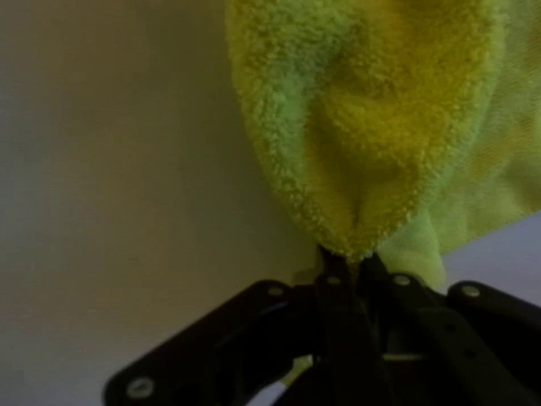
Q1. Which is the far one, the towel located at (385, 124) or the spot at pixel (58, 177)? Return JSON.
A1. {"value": "spot at pixel (58, 177)"}

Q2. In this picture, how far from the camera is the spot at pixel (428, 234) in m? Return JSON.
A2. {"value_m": 0.200}

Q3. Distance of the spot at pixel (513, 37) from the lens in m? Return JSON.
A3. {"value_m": 0.158}

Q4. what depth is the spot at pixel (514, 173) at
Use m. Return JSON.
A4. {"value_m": 0.199}

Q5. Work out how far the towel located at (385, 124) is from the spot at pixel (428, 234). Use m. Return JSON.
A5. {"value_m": 0.084}

